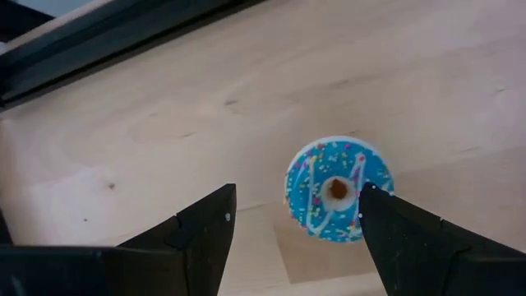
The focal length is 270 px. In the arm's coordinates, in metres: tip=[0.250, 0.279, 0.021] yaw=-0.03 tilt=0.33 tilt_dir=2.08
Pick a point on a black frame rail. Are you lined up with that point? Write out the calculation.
Black frame rail: pixel (124, 41)
Spot straight below the gripper: (291, 192)
Gap right in the picture ≈ -0.086 m
Gap up in the picture ≈ 0.073 m
Picture right, in the arm's axes = (cos(yaw), sin(yaw)) = (cos(-0.03), sin(-0.03)) = (1.000, -0.030)
Picture up, in the arm's axes = (-sin(yaw), cos(yaw)) = (0.030, 1.000)
Move = gap right × picture right + gap up × picture up = -0.086 × (1.000, -0.030) + 0.073 × (0.030, 1.000) = (-0.084, 0.076) m
Target = tip + move = (0.250, 0.279) + (-0.084, 0.076) = (0.166, 0.355) m
Distance to move = √((-0.084)² + 0.076²) = 0.113 m
Lined up (within 0.02 m)? 0.113 ≥ 0.02, so no
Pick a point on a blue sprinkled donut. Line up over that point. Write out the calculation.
Blue sprinkled donut: pixel (339, 189)
Spot straight below the gripper: (291, 192)
Gap right in the picture ≈ 0.020 m
Gap up in the picture ≈ 0.002 m
Picture right, in the arm's axes = (cos(yaw), sin(yaw)) = (cos(-0.03), sin(-0.03)) = (1.000, -0.030)
Picture up, in the arm's axes = (-sin(yaw), cos(yaw)) = (0.030, 1.000)
Move = gap right × picture right + gap up × picture up = 0.020 × (1.000, -0.030) + 0.002 × (0.030, 1.000) = (0.020, 0.001) m
Target = tip + move = (0.250, 0.279) + (0.020, 0.001) = (0.270, 0.280) m
Distance to move = √(0.020² + 0.001²) = 0.02002 m
Lined up already (within 0.02 m)? 0.02002 ≥ 0.02, so no
